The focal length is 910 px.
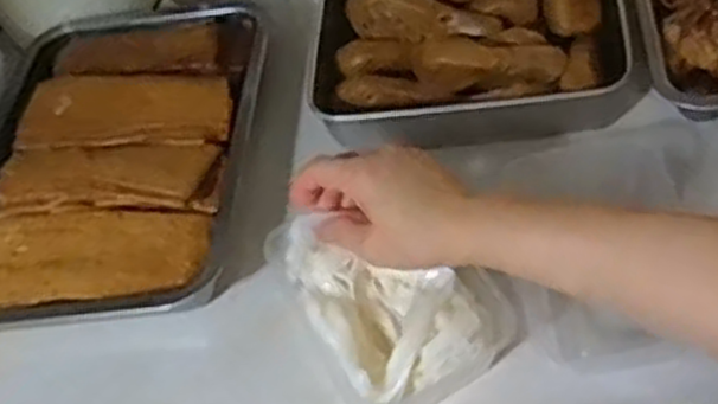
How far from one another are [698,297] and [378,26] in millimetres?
399

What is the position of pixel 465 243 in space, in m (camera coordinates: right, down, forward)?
(0.060, 0.023, 0.509)

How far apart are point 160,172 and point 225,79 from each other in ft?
0.323

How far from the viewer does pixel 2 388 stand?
2.099ft

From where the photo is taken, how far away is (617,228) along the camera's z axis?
0.446 metres

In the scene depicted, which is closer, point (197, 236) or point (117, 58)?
point (197, 236)

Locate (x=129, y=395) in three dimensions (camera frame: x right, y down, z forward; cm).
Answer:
(-14.4, 12.3, 63.4)

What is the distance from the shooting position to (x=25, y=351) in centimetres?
64.9

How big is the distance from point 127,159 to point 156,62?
0.353ft

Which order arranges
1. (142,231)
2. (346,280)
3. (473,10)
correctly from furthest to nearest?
1. (473,10)
2. (142,231)
3. (346,280)

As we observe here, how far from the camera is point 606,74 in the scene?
65.2 cm

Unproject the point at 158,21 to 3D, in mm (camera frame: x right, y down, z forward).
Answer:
(-165, -153, 796)

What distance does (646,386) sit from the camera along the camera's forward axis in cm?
53.9

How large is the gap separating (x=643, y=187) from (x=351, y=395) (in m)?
0.233

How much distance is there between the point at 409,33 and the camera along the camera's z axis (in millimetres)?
728

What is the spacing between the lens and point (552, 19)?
2.356ft

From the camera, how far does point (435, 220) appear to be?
521mm

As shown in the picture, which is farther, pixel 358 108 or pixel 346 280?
pixel 358 108

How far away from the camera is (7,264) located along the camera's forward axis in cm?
65.8

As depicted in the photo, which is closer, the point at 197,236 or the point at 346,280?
the point at 346,280

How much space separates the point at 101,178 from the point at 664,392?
0.401 metres

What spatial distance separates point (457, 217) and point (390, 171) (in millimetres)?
60

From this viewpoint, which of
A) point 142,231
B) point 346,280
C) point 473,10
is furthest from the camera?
point 473,10
